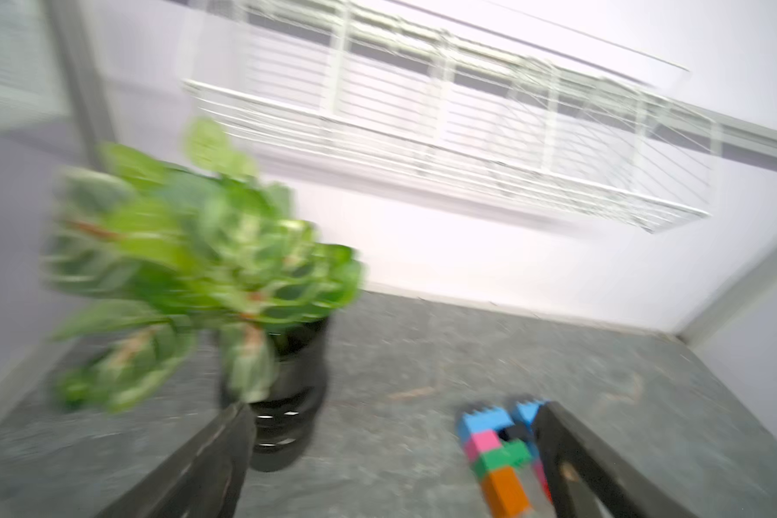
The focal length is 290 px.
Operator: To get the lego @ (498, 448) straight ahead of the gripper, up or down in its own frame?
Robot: down
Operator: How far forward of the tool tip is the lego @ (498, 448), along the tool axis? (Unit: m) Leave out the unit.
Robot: 0.157
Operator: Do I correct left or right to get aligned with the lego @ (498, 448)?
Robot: right
